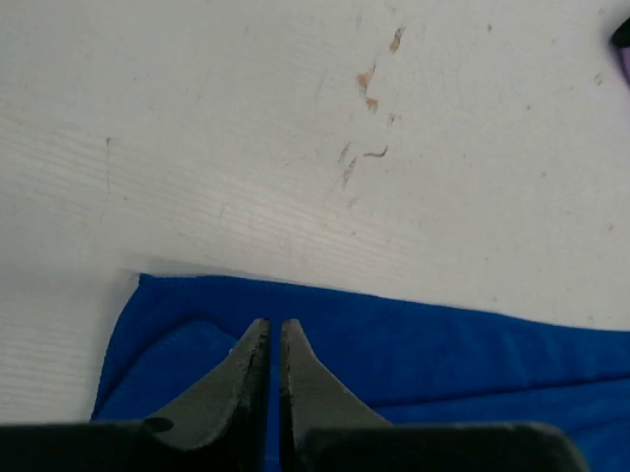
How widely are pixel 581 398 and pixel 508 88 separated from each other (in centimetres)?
21.7

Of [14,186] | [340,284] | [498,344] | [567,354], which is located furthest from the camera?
[567,354]

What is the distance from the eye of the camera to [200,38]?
0.232 m

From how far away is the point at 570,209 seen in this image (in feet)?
1.069

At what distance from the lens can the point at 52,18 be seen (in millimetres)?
208

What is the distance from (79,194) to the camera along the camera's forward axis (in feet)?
0.702

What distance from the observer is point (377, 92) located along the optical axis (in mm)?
269

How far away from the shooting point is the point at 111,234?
21.9cm

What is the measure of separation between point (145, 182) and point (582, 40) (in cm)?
30.4

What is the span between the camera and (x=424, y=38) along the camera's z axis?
279 millimetres

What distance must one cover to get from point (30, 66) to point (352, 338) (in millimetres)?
208

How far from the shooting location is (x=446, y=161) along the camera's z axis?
0.287 m

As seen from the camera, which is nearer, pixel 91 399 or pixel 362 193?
pixel 91 399

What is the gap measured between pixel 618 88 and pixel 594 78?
2.4 cm

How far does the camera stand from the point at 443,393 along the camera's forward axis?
0.287 metres

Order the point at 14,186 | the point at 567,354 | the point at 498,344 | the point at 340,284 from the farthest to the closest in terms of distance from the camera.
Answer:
the point at 567,354 > the point at 498,344 > the point at 340,284 > the point at 14,186

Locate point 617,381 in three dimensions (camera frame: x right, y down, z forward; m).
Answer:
(0.219, 0.106, 0.337)

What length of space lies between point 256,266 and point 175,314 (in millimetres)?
48

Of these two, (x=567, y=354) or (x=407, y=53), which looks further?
(x=567, y=354)

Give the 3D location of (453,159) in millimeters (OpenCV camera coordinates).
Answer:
(85, -46, 289)

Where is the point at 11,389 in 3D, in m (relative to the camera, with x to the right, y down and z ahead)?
(-0.139, 0.070, 0.205)

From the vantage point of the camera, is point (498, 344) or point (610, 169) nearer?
point (498, 344)

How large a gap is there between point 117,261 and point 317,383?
0.162 m
